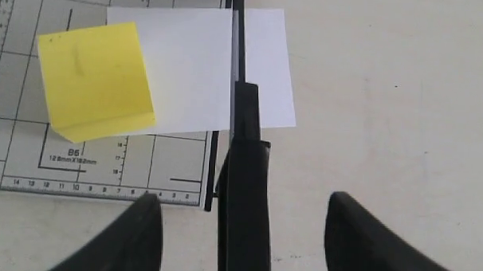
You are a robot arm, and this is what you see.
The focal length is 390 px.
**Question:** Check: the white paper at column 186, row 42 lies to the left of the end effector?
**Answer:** Yes.

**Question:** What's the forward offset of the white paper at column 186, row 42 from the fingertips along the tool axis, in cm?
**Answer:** About 22.6 centimeters.

